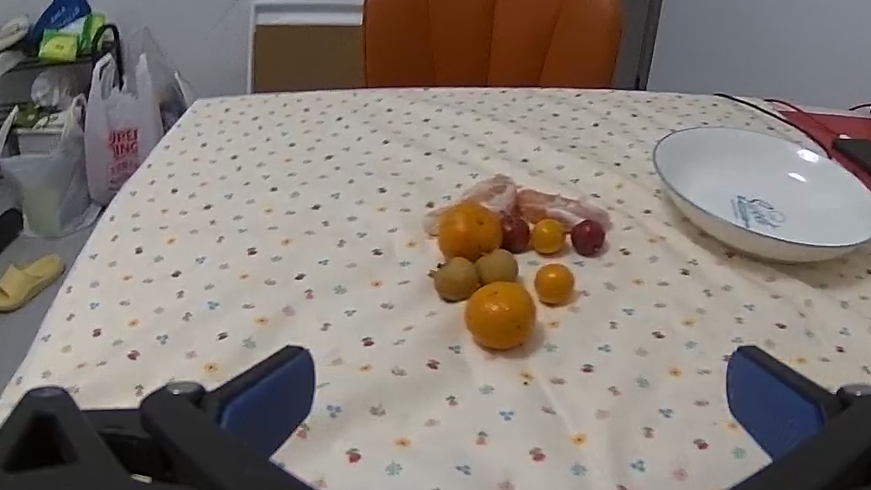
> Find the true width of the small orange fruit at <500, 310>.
Roughly 40 mm.
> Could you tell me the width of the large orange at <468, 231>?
Roughly 41 mm.
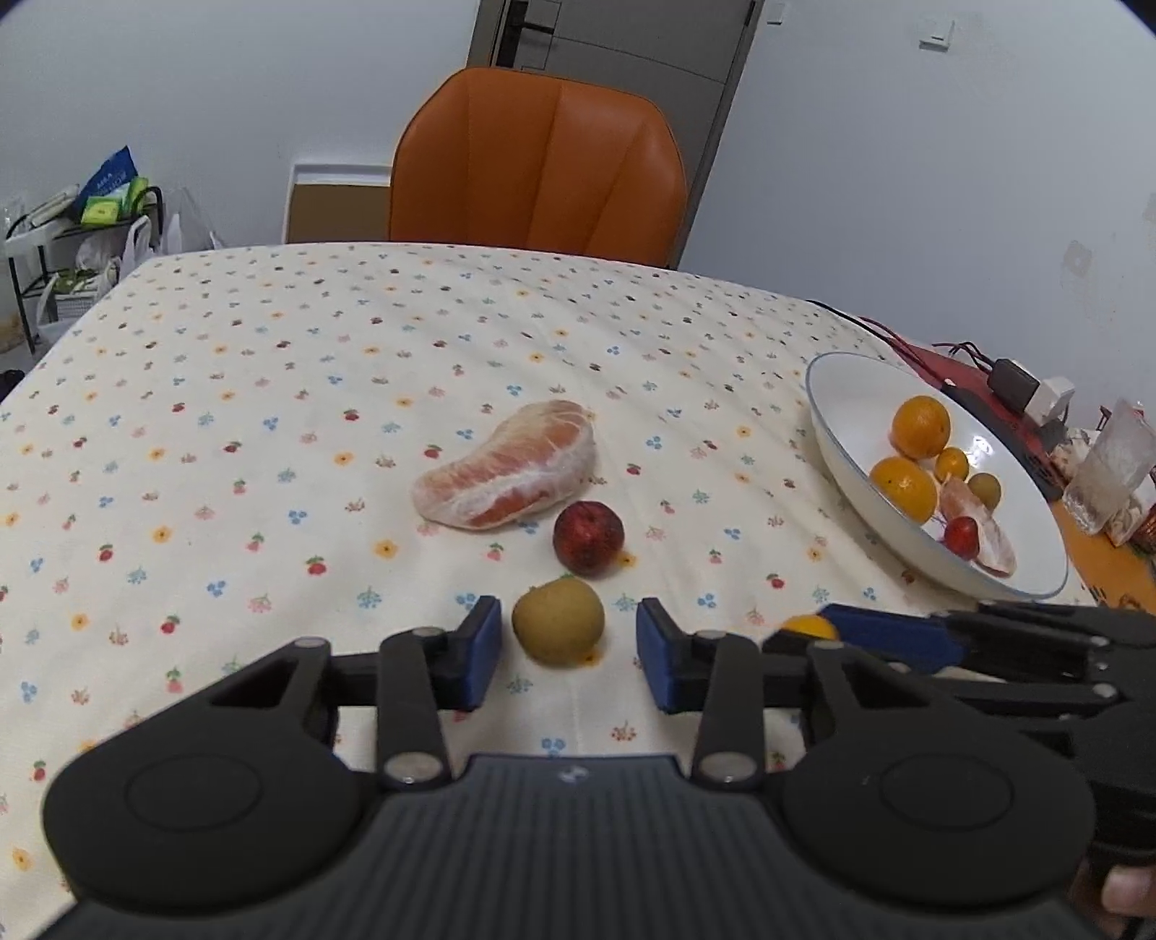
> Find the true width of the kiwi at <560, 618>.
Roughly 27 mm.
